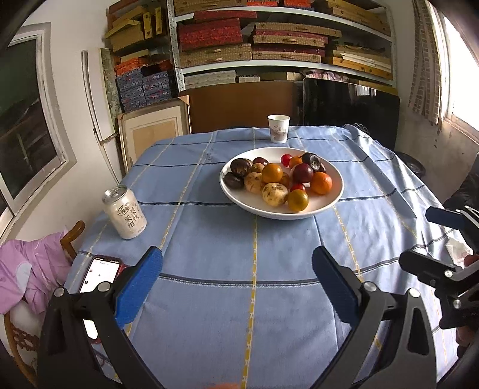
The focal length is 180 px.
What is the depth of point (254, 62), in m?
1.07
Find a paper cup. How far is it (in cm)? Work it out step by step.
Position in the image: (278, 122)
Edges: (269, 128), (288, 128)
Size in the image = 288 - 269 = 19 px
Actual size ≈ 5.9 cm
Depth = focal length × actual size / size in the image = 180 × 5.9 / 19 = 55.9 cm
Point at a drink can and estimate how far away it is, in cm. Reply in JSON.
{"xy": [123, 211], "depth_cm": 26.7}
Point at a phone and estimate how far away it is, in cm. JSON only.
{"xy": [104, 268], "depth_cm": 23.9}
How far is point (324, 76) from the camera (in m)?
1.10
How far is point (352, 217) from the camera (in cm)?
30.0
